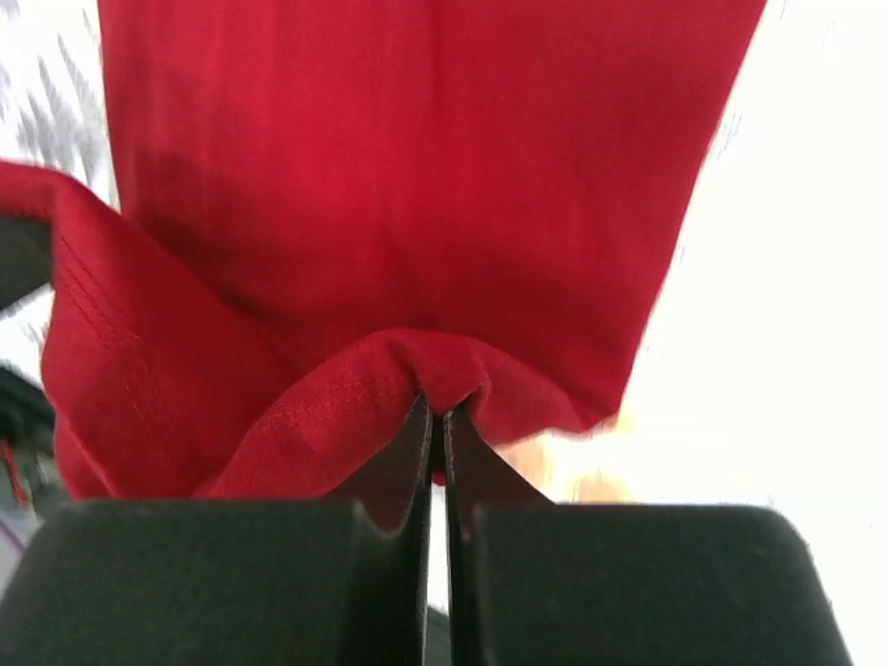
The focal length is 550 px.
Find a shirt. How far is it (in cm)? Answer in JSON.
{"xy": [416, 167], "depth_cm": 19.5}
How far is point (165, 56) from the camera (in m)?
0.215
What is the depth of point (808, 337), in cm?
17.6
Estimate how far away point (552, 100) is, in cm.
17.1
